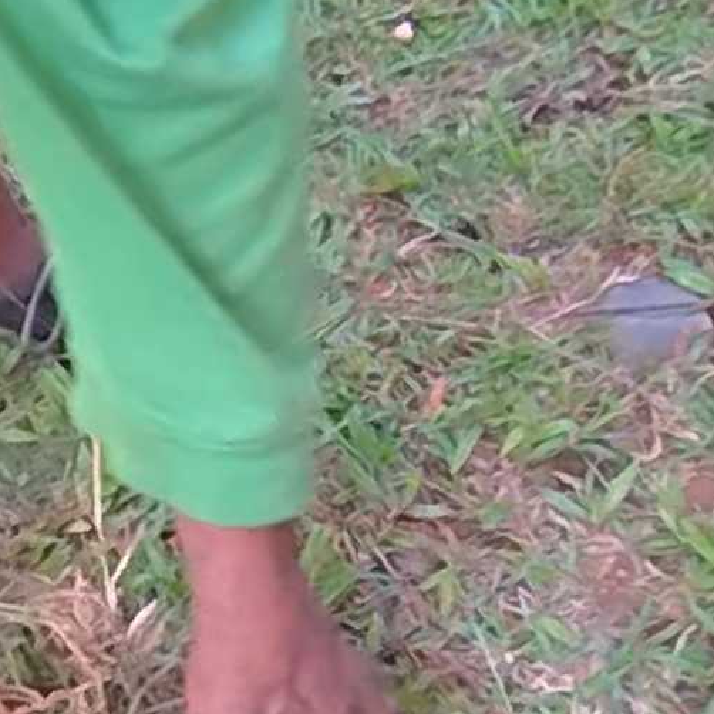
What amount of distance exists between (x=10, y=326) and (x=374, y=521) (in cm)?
28.9

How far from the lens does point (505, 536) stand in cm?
59.8

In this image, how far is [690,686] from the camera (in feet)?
1.741

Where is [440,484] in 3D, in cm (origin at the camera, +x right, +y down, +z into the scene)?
(5.0, 7.8, 62.8)

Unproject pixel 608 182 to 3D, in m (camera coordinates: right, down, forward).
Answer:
(0.183, -0.125, 0.787)

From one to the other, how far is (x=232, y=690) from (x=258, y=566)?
0.165ft

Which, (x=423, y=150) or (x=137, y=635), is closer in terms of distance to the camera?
(x=137, y=635)

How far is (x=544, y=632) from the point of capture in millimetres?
550

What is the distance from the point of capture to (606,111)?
0.870 meters

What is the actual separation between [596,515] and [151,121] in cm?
40.9

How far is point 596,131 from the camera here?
84.8 cm

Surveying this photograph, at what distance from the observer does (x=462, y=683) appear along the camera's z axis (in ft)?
1.773

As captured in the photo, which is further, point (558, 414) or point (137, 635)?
point (558, 414)

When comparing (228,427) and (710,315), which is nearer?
(228,427)

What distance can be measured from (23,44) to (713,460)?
1.613ft

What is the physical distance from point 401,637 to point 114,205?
1.168ft

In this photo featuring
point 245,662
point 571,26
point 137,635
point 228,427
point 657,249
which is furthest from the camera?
point 571,26

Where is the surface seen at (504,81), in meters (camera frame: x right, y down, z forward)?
(0.123, -0.229, 0.913)

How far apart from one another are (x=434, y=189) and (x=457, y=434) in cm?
23.6

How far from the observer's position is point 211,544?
1.228 feet

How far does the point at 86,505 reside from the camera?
2.047 ft

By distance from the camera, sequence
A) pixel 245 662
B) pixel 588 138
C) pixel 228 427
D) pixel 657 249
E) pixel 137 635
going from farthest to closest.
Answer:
pixel 588 138 > pixel 657 249 > pixel 137 635 > pixel 245 662 > pixel 228 427

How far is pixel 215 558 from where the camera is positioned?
37.5 cm
